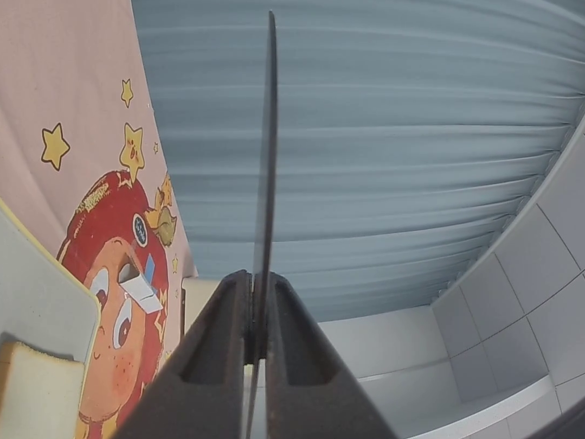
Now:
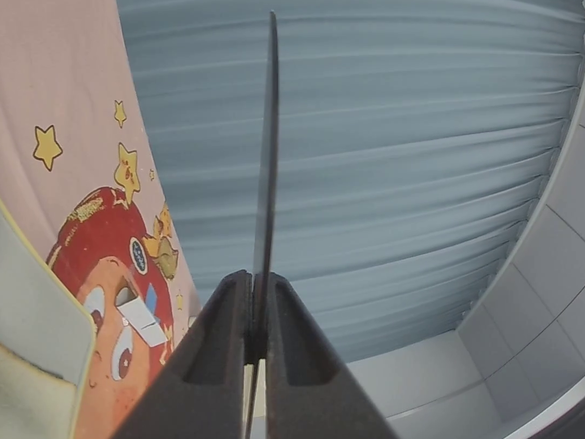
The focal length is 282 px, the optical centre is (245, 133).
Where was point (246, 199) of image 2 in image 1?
[245, 161]
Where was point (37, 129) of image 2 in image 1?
[44, 132]
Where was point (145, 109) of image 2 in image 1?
[149, 67]
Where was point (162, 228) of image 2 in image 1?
[163, 198]
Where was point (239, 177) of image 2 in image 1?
[239, 139]
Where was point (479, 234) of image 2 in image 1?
[464, 219]
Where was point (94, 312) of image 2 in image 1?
[99, 292]
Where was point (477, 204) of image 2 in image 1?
[467, 191]
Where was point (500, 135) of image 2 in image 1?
[501, 129]
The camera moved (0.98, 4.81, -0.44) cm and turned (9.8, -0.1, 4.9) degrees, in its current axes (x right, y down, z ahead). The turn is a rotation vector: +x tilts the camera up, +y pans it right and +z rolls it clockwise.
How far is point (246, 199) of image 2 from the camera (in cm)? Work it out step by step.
In image 1: (245, 161)
Lens distortion: small
Corrected for the turn = (245, 161) rotated by (-9.8, 0.1, -4.9) degrees = (250, 211)
Parallax in y = 211 − 199 = 12 px
Pixels from centre = 211 − 133 = 78 px
Depth = (focal length × move down − pixels from centre × move ahead) ÷ parallax = (282 × 4.81 − 78 × (-0.44)) ÷ 12 = (1356.42 − (-34.32)) ÷ 12 = 1390.74 ÷ 12 = 115.9 cm
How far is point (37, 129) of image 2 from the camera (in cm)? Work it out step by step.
In image 1: (44, 132)
Lens distortion: too large to triangulate
Depth by eye ≈ 19.3 cm
